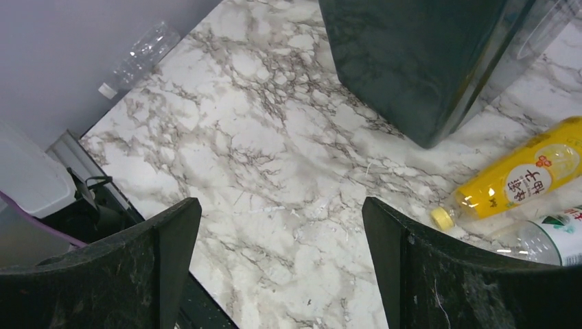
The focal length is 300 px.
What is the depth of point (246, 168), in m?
0.517
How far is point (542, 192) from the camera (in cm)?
35.8
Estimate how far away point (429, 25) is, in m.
0.254
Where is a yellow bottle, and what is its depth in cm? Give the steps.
Pixel: (540, 167)
Edge pixels: (501, 158), (526, 201)
Span in pixels = √((526 − 501)² + (201 − 158)²) = 50 px
Actual span ≈ 5.8 cm
Depth = focal length × actual span ÷ span in pixels = 300 × 5.8 ÷ 50 = 34.8 cm
